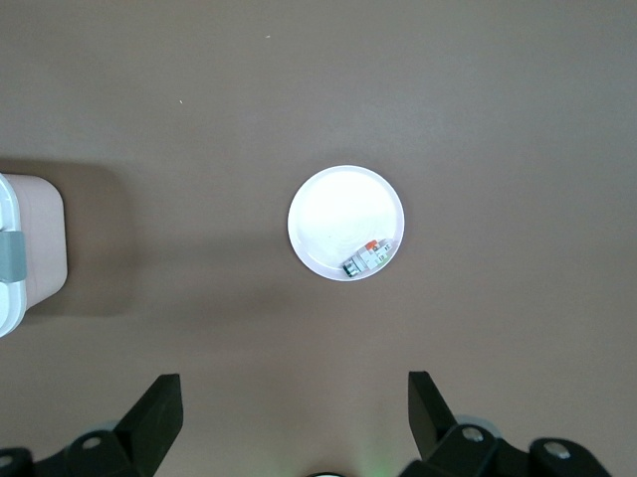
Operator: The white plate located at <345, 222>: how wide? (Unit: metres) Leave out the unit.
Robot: 0.185
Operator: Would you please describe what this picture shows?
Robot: Two black gripper fingers reach in from the bottom over a plain greyish-brown surface, where a small, mostly white object with an orange-red part rests on a round white plate, and part of a pale container is visible at the left edge.
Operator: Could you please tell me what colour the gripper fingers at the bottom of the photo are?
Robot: Black
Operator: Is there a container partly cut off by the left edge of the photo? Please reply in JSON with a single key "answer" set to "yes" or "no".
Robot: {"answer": "yes"}
